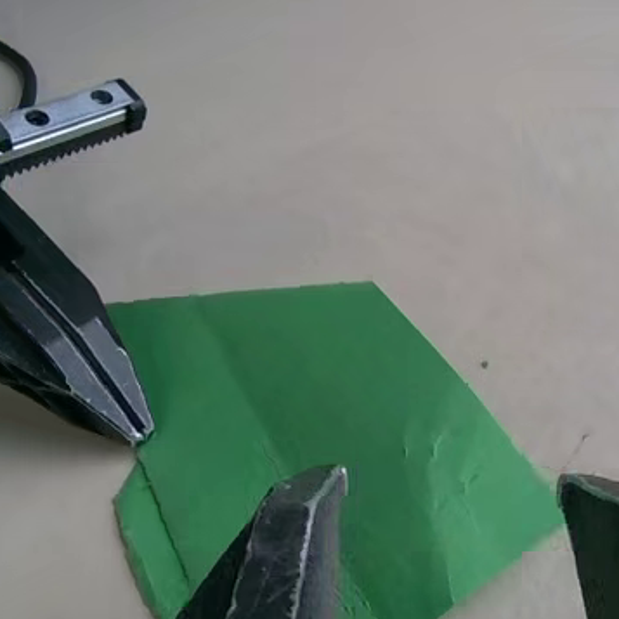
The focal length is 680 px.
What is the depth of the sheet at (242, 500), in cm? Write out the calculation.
Physical span: about 9.6 cm
Edge pixels: (141, 592), (422, 337)
Span in pixels = sqrt((422 - 141)^2 + (592 - 337)^2) = 379 px
Depth = focal length * physical span / span in pixels = 680 * 9.6 / 379 = 17.2 cm
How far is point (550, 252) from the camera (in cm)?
20.1
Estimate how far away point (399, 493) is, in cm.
16.0
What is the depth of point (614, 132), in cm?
21.4
